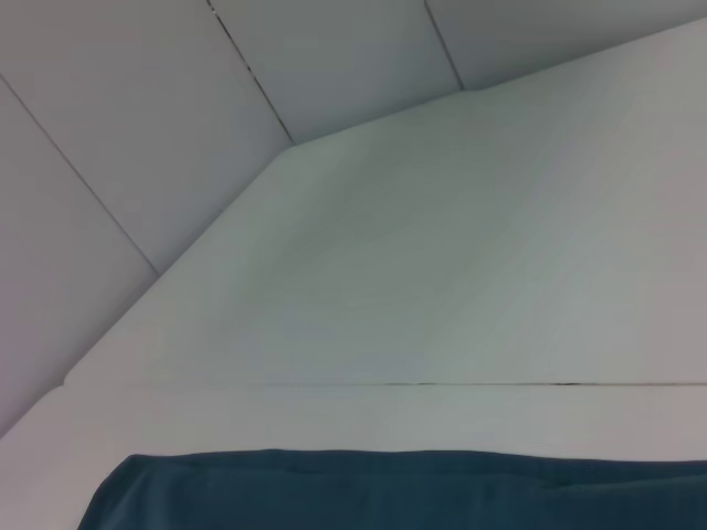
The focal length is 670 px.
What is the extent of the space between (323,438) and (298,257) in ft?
1.122

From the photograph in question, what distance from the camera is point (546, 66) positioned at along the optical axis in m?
0.919

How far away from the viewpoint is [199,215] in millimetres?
1114

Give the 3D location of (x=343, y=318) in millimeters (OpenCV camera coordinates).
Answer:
(-16, 49, 648)

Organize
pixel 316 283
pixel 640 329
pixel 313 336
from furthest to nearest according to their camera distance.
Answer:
pixel 316 283
pixel 313 336
pixel 640 329

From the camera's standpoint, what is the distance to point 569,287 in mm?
513

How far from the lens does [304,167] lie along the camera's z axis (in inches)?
43.70

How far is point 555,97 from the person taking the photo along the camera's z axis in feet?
2.685

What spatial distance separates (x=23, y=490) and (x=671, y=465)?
24.65 inches

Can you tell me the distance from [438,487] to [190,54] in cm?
90.7

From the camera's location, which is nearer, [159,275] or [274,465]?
[274,465]

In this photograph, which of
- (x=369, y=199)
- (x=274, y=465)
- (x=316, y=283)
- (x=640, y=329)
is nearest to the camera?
(x=640, y=329)

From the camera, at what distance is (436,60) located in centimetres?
99.5

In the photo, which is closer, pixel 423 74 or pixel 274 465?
pixel 274 465

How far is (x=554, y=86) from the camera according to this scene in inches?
33.45

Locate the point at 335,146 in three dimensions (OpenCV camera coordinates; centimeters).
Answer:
(-4.1, -20.4, 111.7)

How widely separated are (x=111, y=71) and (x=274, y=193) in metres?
0.298

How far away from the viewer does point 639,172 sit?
59.4 centimetres

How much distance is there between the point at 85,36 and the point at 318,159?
38.4 cm

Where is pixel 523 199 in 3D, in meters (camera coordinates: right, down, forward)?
(0.160, -0.068, 0.659)

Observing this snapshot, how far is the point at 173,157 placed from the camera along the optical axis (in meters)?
1.081

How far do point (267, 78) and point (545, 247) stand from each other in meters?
0.759

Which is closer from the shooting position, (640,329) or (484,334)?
(640,329)
